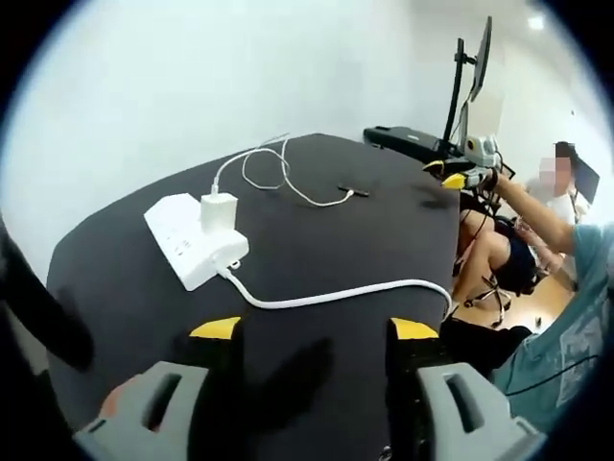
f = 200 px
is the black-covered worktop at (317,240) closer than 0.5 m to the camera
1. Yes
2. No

1. Yes

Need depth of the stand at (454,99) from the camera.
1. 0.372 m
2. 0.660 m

2. 0.660 m

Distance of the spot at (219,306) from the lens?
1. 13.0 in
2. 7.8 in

2. 7.8 in

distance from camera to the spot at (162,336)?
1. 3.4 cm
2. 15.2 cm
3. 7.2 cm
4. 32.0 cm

2. 15.2 cm

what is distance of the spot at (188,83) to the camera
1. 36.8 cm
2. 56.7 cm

1. 36.8 cm

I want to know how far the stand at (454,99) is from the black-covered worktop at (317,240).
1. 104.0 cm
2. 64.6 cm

1. 104.0 cm

